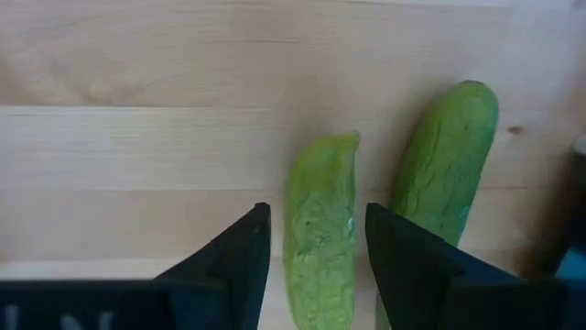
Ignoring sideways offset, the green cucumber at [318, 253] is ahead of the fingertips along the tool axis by 18 millimeters.
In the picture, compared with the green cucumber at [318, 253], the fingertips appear higher.
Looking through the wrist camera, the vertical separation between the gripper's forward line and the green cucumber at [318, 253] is 31 millimeters down.
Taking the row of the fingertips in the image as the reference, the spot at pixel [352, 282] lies below it.
